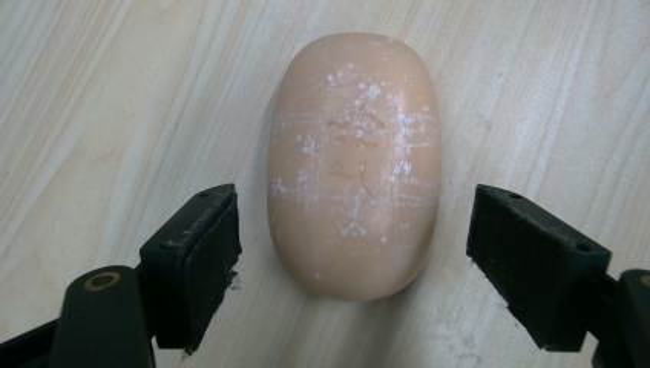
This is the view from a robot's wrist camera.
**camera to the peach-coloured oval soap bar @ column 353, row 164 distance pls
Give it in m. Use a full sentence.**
The distance between the lens and the peach-coloured oval soap bar @ column 353, row 164 is 0.103 m.

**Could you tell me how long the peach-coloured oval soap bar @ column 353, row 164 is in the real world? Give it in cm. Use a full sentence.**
At its longest, the peach-coloured oval soap bar @ column 353, row 164 measures roughly 8.8 cm.

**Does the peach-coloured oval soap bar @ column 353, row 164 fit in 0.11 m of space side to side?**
yep

